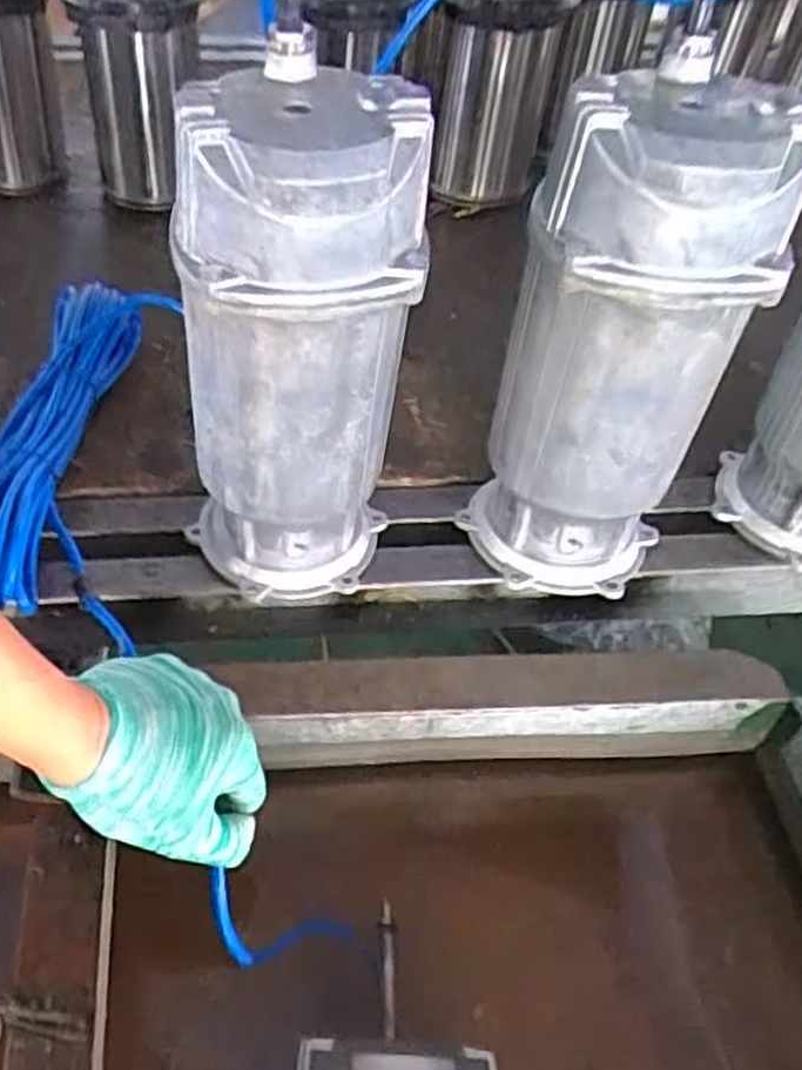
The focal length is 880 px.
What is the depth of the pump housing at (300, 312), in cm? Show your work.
Endpoints: (307, 26), (293, 598)
Physical size ≈ 33.7 cm
Size in the image = √((307 − 293)² + (598 − 26)²) = 572 px
Depth = focal length × physical size ÷ size in the image = 880 × 33.7 ÷ 572 = 51.8 cm
